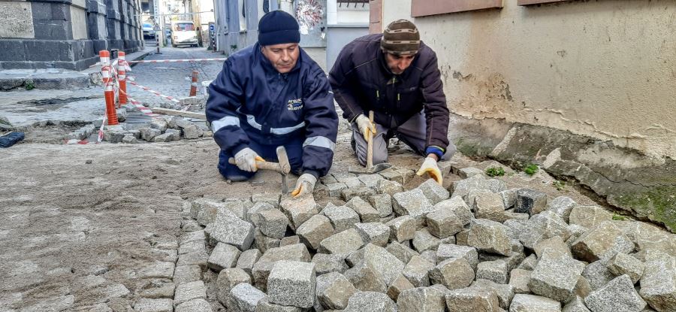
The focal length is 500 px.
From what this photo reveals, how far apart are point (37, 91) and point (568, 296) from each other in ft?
30.5

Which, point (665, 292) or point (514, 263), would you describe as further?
point (514, 263)

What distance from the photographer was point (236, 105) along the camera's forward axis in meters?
3.71

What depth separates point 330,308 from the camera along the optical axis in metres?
2.18

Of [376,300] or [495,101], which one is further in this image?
[495,101]

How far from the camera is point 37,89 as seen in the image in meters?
8.91

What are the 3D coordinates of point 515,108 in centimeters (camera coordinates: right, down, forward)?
(156, -41, 436)

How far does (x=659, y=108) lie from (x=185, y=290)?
303 cm

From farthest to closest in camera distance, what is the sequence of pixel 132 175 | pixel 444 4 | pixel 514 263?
pixel 444 4 → pixel 132 175 → pixel 514 263

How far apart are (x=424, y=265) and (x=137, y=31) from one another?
87.1 ft

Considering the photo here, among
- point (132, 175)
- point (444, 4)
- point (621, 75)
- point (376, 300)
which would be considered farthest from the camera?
point (444, 4)

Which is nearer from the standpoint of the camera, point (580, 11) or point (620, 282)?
point (620, 282)

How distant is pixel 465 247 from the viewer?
254 cm

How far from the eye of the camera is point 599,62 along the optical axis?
11.5 feet

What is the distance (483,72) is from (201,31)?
132ft

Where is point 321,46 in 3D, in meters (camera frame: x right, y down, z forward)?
(-0.40, -2.67, 12.17)

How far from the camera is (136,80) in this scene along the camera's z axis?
1193 centimetres

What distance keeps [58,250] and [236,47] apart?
18.5 m

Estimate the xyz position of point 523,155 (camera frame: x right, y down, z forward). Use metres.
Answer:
(1.52, -0.01, 4.08)

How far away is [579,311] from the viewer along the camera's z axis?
204cm

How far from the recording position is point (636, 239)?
8.46 ft

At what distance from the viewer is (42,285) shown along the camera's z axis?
237cm

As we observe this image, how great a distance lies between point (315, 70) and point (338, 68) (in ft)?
1.95
